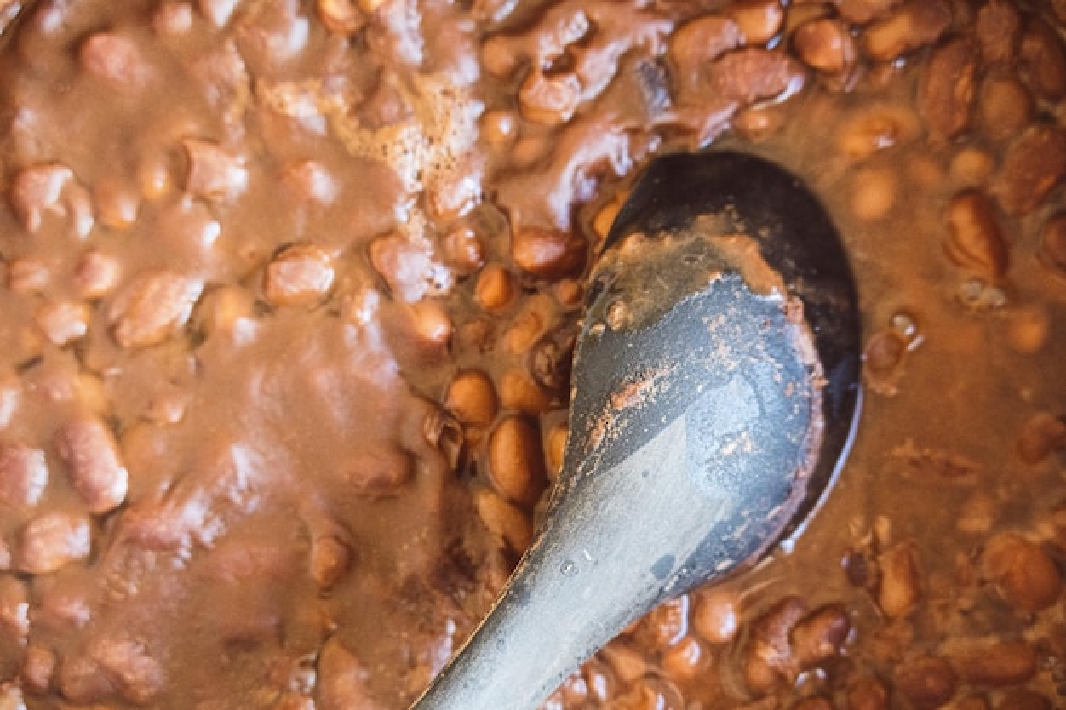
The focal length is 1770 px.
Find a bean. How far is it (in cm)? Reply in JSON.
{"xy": [949, 87], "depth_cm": 26.9}
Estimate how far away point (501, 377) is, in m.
0.286
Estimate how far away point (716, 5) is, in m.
0.279
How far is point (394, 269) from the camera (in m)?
0.283
